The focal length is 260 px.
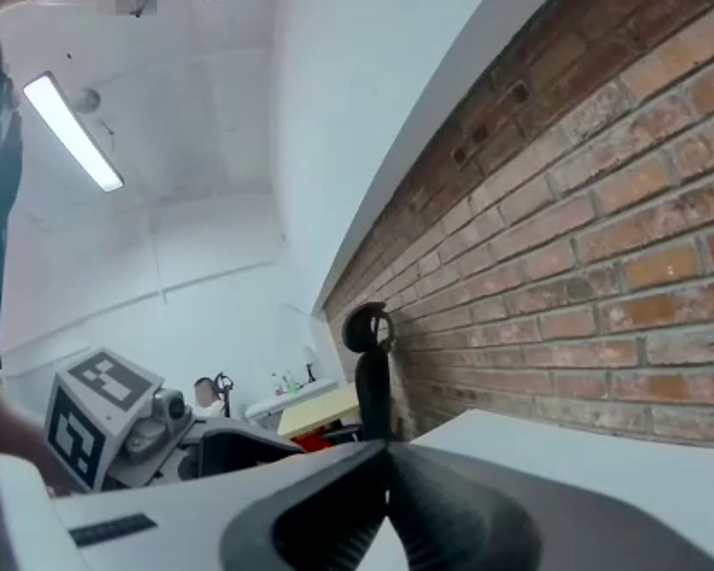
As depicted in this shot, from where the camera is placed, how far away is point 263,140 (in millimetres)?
2427

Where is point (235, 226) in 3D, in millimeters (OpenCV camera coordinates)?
(-1306, -638, 2757)

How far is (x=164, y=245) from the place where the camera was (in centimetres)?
253.2

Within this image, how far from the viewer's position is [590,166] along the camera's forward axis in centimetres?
27.5

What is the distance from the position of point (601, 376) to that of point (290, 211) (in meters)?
2.110

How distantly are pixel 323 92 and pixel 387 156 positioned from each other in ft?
1.706

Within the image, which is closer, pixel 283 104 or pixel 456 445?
pixel 456 445

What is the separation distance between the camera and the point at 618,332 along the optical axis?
0.268 metres

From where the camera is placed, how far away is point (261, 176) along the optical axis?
292.2cm

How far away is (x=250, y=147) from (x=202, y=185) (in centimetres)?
75.8

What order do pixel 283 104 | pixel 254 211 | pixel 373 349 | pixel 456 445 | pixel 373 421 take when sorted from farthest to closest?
pixel 254 211 > pixel 283 104 > pixel 373 349 > pixel 373 421 > pixel 456 445

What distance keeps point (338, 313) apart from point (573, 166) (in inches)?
70.49

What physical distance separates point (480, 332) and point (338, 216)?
649mm

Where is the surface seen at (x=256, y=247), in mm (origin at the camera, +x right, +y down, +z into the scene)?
(-1061, -406, 2741)

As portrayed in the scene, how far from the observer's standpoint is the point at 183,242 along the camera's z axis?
2587 mm

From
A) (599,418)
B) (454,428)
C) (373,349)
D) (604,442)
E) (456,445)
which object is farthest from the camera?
(373,349)

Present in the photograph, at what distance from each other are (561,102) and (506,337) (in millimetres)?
457

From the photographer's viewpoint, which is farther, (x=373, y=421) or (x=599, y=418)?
(x=373, y=421)

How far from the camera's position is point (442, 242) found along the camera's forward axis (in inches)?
25.81

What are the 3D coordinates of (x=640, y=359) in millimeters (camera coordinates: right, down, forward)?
(405, 96, 234)

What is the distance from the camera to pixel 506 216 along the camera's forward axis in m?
0.448

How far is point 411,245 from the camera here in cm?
80.6

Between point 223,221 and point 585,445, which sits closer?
point 585,445
